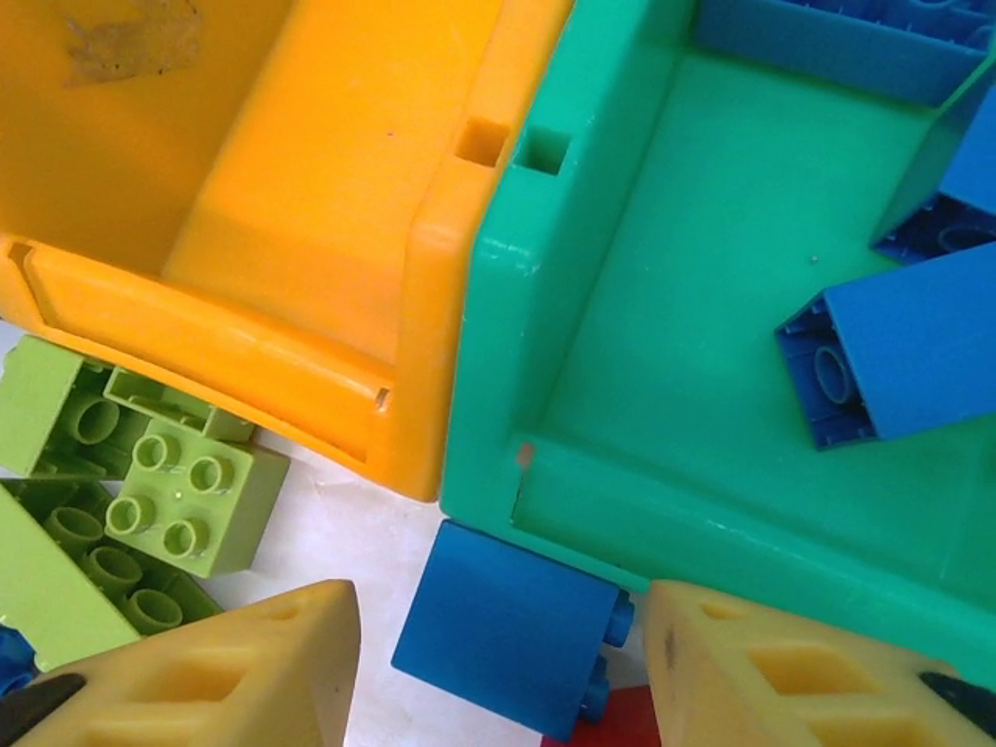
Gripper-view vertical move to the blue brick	down
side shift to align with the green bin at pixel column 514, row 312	2 mm to the right
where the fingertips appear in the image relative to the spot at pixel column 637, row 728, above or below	above
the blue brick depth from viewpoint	121 mm
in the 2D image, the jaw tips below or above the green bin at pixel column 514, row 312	below
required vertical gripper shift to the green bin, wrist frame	42 mm up
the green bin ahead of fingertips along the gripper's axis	19 mm
